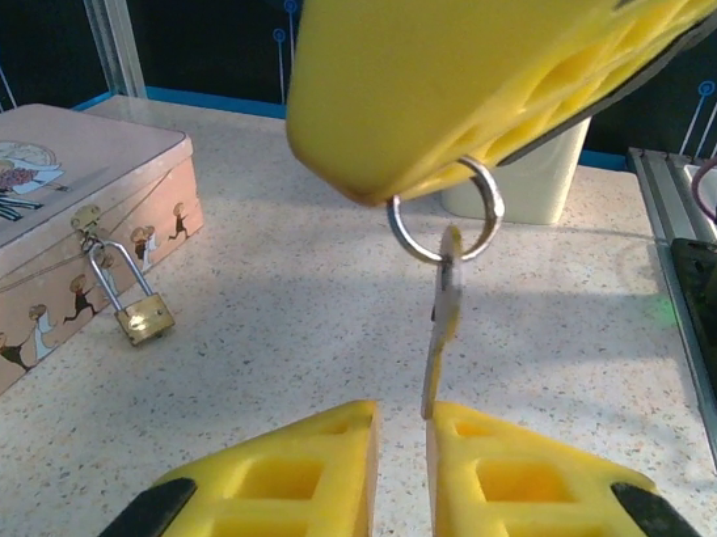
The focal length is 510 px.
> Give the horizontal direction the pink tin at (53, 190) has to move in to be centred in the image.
right
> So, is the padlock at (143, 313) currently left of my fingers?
yep
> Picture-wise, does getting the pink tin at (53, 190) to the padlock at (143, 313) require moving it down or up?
down
